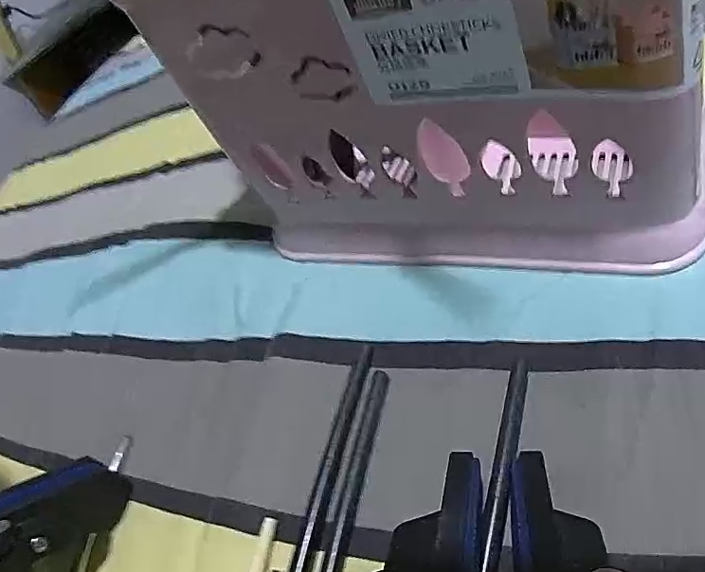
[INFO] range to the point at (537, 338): 0.140 meters.
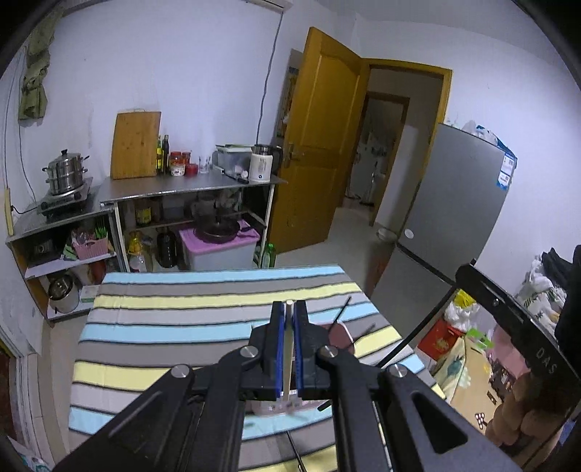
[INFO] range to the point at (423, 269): 1.107 meters.
